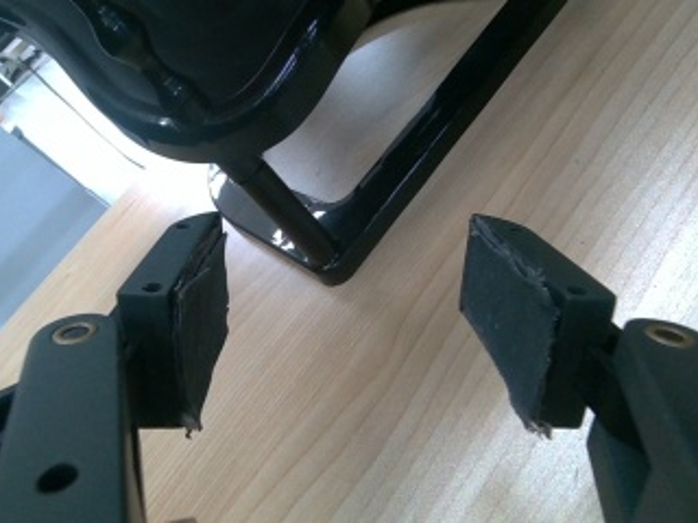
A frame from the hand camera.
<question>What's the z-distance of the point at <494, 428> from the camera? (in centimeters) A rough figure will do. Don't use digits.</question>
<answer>seventeen centimetres</answer>
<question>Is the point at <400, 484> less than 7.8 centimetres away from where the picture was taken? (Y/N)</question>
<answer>N</answer>
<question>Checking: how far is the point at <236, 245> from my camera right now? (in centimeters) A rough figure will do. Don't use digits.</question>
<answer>thirty-one centimetres</answer>
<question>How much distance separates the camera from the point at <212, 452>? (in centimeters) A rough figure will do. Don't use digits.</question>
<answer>twenty-two centimetres</answer>
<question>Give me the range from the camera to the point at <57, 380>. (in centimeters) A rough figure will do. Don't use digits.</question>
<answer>six centimetres</answer>
